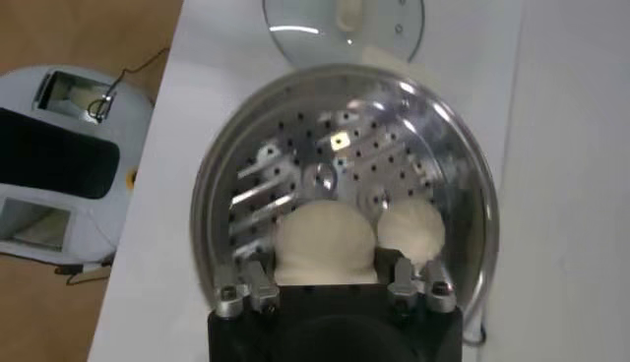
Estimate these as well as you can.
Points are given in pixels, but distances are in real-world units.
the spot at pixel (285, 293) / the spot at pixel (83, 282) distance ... 125 centimeters
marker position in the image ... no marker in view
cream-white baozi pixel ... (325, 241)
